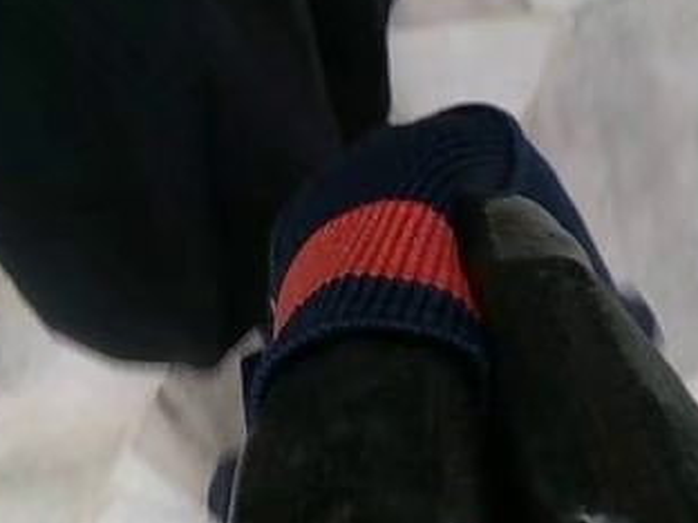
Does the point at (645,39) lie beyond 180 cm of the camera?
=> No
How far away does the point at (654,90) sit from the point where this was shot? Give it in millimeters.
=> Approximately 772 mm
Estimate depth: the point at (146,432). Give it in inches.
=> Approximately 28.5 in
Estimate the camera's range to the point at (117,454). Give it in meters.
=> Approximately 0.720 m
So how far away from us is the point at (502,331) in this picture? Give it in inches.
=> Approximately 2.5 in
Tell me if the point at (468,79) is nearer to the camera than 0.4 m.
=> No
